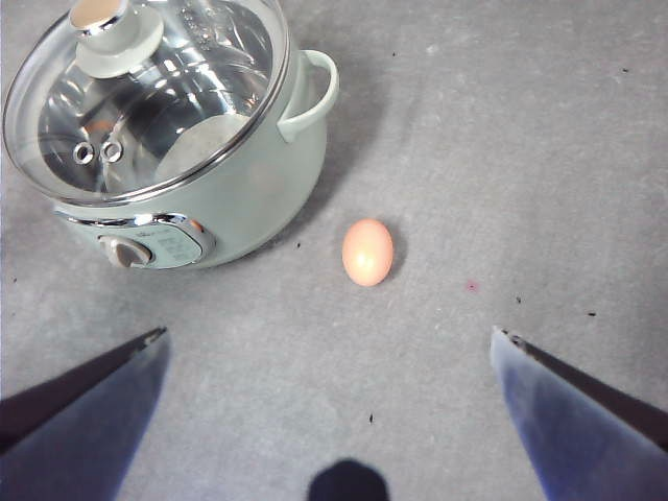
If this image had been mistakenly mirrored left-to-right, on which side of the egg at (367, 253) would the lid appear, left or right? Format: JSON

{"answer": "right"}

To drag the lid toward the middle of the image, which side of it do you hold, left or right? Format: JSON

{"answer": "right"}

For someone facing the lens head-on, which arm, right or left, could reach the pot at (165, 120) without crossing their body? Format: JSON

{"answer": "right"}

Reading the picture as a north-up map, is the lid further north than the egg at (367, 253)? Format: JSON

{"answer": "yes"}

